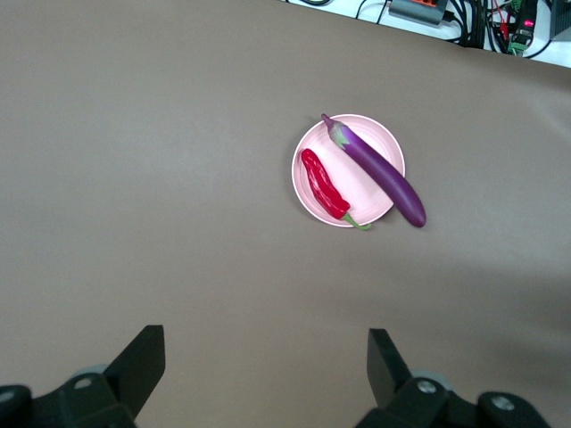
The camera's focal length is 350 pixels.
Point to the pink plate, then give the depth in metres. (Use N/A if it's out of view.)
(308, 192), 0.632 m

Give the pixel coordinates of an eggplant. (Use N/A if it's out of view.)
(378, 171)

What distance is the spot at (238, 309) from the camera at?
0.653 m

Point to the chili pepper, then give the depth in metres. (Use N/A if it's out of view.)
(325, 184), 0.612 m

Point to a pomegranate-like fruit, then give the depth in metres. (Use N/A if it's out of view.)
N/A

